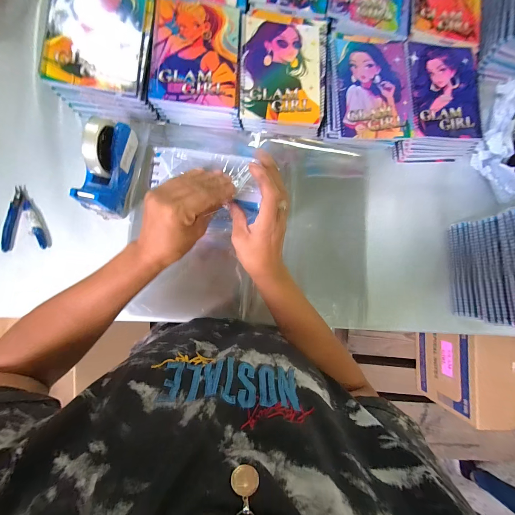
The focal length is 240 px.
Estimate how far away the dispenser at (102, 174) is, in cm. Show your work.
Edge pixels: (122, 122), (105, 218)
Real size ≈ 17.1 cm
Size in pixels = √((122 − 105)² + (218 − 122)²) = 97 px
Depth = focal length × real size ÷ size in pixels = 240 × 17.1 ÷ 97 = 42.3 cm
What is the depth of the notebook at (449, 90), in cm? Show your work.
Edge pixels: (445, 46), (445, 137)
Real size ≈ 18.2 cm
Size in pixels = 137 − 46 = 91 px
Depth = focal length × real size ÷ size in pixels = 240 × 18.2 ÷ 91 = 48.0 cm
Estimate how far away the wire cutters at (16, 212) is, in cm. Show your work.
Edge pixels: (16, 186), (49, 247)
Real size ≈ 12.8 cm
Size in pixels = √((49 − 16)² + (247 − 186)²) = 69 px
Depth = focal length × real size ÷ size in pixels = 240 × 12.8 ÷ 69 = 44.5 cm
